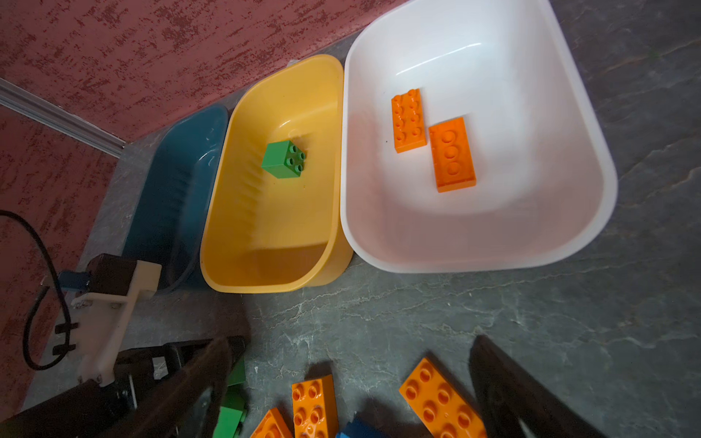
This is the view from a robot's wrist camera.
[request] To get farther from the orange brick near <454, 168>, which way should the gripper slide sideways in the camera's view, left or right?
[reply] left
[request] If this photo were cropped to just its left half, would most of the white plastic tub near <485, 57> survive the crop?
[reply] no
[request] Is there more horizontal room between the white plastic tub near <485, 57> and the right edge of the photo than between it and the left edge?
[reply] no
